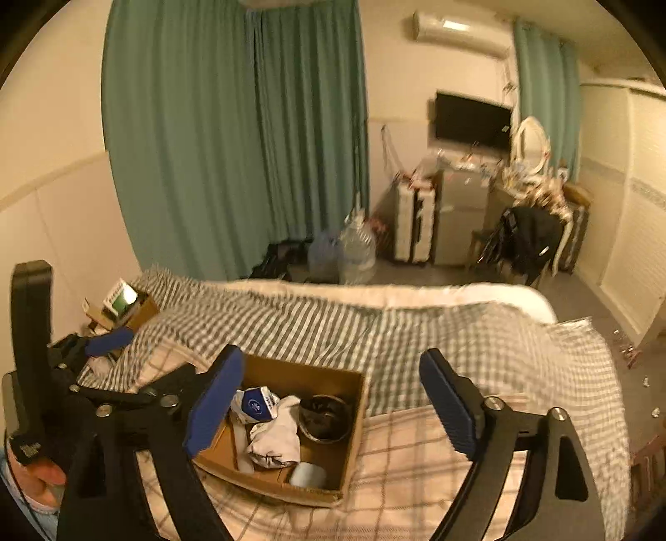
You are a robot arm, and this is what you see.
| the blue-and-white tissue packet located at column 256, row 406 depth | 33.6 centimeters |
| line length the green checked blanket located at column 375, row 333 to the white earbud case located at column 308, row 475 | 30.2 centimeters |
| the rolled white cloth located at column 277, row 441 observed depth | 29.4 centimeters |
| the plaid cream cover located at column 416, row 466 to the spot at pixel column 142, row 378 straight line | 48.2 centimeters |
